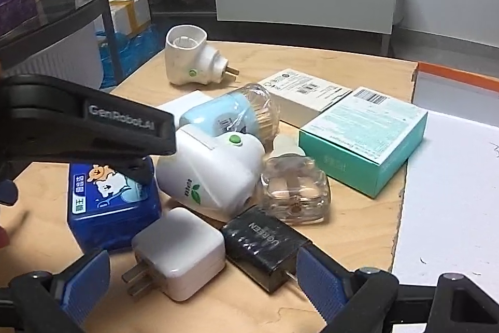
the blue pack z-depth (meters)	0.207
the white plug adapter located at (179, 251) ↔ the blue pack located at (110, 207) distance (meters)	0.049
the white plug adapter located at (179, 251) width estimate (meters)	0.055
